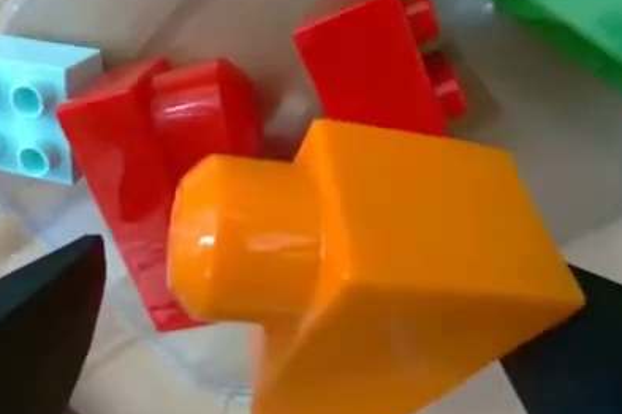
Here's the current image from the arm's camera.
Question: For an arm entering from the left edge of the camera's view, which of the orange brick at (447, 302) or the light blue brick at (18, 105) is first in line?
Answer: the light blue brick

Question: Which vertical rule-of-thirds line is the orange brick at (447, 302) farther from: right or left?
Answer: left

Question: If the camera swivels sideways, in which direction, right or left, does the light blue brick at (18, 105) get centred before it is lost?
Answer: left

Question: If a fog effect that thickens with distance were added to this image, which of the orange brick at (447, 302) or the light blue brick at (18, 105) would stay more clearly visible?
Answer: the orange brick

